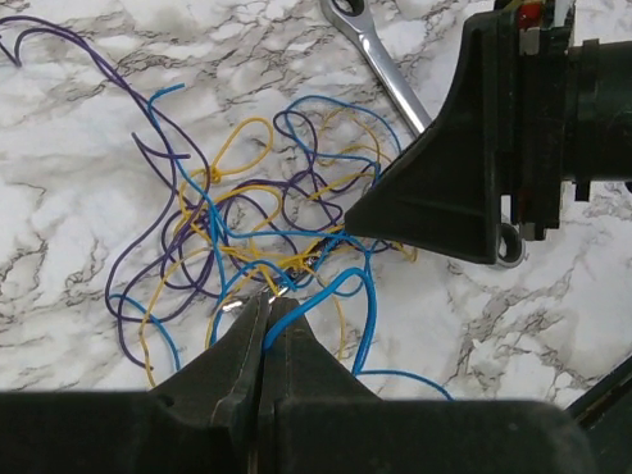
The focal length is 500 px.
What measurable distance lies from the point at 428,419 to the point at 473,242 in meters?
0.21

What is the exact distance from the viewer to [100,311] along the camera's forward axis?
0.791 feet

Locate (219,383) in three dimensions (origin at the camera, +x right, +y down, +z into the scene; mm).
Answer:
(-16, 24, 82)

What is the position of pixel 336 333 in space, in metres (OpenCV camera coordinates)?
(0.012, 0.056, 0.293)

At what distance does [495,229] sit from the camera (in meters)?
0.22

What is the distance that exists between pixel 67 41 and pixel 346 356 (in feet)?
0.77

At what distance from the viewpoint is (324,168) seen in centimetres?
31.6

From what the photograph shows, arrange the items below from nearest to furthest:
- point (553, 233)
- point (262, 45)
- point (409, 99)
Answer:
point (262, 45) < point (409, 99) < point (553, 233)

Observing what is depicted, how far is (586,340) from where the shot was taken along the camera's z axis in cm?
37.9

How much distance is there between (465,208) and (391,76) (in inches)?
6.21

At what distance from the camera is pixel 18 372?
0.723 feet

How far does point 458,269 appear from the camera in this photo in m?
0.34

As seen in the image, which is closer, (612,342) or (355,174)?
(355,174)

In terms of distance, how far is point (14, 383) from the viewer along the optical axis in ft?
0.72

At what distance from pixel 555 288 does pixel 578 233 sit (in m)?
0.06

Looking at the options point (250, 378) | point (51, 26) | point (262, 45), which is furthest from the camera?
point (262, 45)

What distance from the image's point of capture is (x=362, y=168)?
1.077 feet

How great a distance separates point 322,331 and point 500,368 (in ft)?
0.44

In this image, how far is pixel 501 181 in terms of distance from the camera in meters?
0.21

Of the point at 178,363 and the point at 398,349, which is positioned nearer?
the point at 178,363

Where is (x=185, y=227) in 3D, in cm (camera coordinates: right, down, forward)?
(-7.1, -0.5, 26.9)

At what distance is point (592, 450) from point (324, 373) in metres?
0.35

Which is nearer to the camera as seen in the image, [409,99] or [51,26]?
[51,26]
